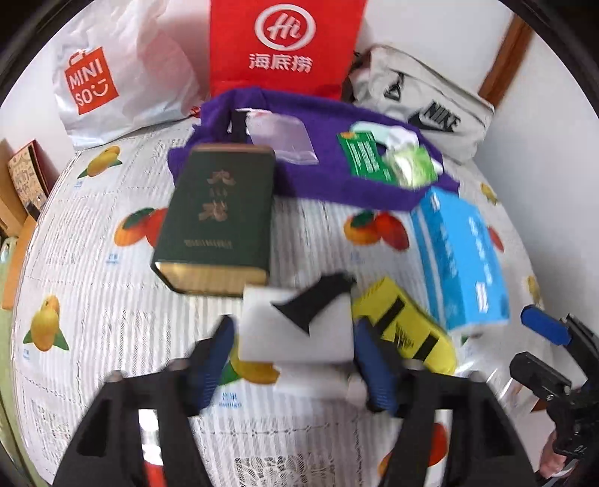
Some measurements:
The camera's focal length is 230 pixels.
(1) 0.11 m — is the purple towel at (330,184) closer than that to the camera? True or false?
Solution: False.
(2) Which is more close to camera, the green packet at (361,156) or the white foam block at (300,333)?
Solution: The white foam block.
(3) In this picture, how far from the camera is the green book at (217,217)? (in metres)
Solution: 0.141 m.
(4) quick q: the spot at (159,299) farther from cam than the light green wrapped pack at (410,167)? True or false?
Solution: False.
(5) am i right that the blue tissue pack at (457,255) is further from camera than the spot at (391,268)
True or false?
Solution: False.
